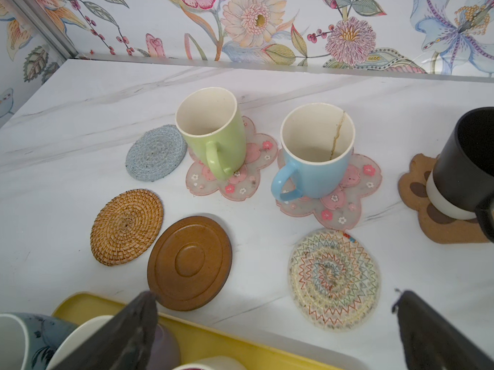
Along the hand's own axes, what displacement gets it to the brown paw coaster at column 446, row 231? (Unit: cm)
The hand-frame displacement from the fingertips to the brown paw coaster at column 446, row 231 is 21.4 cm right, 11.3 cm down and 16.8 cm forward.
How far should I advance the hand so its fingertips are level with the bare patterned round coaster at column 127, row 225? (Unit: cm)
22.3 cm ahead.
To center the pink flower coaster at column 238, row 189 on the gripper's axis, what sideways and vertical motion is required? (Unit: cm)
In gripper coordinates, pointing the fingers straight at the pink flower coaster at column 238, row 189 calls for a shift of 5.0 cm left and 10.8 cm down.
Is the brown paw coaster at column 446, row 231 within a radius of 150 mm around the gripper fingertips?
no
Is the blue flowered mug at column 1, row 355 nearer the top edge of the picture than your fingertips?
No.
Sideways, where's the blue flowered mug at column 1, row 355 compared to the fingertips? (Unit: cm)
26.0 cm left to line up with the blue flowered mug at column 1, row 355.
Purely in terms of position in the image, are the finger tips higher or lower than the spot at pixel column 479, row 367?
The finger tips are higher in the image.
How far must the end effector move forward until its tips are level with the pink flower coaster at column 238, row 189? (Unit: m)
0.252 m from the fingertips.
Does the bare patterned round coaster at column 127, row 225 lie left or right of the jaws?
I'm going with left.
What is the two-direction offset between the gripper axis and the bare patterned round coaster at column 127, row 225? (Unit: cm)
The in-plane displacement from the gripper axis to the bare patterned round coaster at column 127, row 225 amounts to 21.1 cm left and 14.7 cm down.
